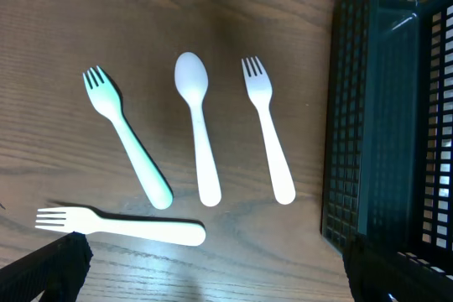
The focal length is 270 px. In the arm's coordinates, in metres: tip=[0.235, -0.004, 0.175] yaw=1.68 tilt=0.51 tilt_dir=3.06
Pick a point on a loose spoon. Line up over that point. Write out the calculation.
Loose spoon: pixel (197, 126)
Spot straight below the gripper: (193, 193)
Error right in the image: about 0.005 m
Error up in the image: about 0.069 m
Image right, in the arm's axes = (cos(yaw), sin(yaw)) = (cos(1.68), sin(1.68)) = (-0.109, 0.994)
Image up, in the arm's axes = (-sin(yaw), cos(yaw)) = (-0.994, -0.109)
Move = error right * image right + error up * image up = 0.005 * (-0.109, 0.994) + 0.069 * (-0.994, -0.109) = (-0.069, -0.003) m
Target = tip + move = (0.235, -0.004) + (-0.069, -0.003) = (0.166, -0.007) m
Length of the move = sqrt((-0.069)^2 + (-0.003)^2) = 0.069 m
Lined up before moving (within 0.02 m)? 0.069 >= 0.02, so no
